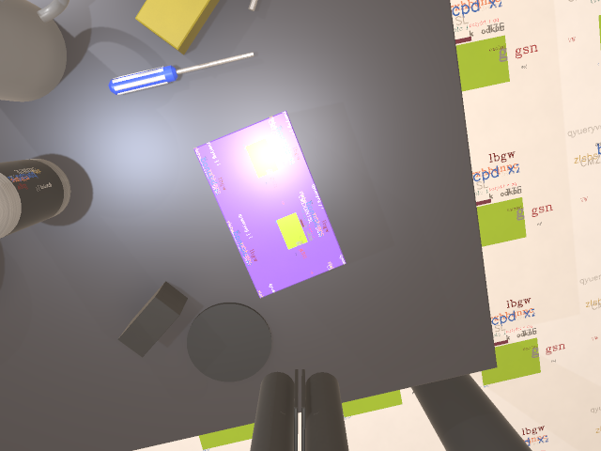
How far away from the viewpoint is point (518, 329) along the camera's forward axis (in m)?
1.23

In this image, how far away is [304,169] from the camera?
13.82 inches

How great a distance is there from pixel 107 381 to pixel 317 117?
0.34m

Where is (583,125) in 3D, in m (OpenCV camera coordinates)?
(0.689, -0.243, 1.130)

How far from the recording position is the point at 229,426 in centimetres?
50.0

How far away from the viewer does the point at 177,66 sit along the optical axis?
0.42 m

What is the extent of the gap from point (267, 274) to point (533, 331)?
110.8cm

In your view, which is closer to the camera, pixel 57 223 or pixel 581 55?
pixel 57 223

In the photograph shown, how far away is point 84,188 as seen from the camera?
0.44m

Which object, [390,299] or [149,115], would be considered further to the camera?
[390,299]

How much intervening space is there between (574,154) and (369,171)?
926 mm

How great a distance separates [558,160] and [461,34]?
39.1cm

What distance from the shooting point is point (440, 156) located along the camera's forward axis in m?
0.46

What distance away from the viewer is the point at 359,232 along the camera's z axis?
466mm

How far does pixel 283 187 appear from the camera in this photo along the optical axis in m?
0.35

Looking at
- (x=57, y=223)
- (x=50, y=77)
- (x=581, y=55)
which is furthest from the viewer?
(x=581, y=55)

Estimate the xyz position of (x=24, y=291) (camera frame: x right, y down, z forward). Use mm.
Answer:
(-270, 65, 455)
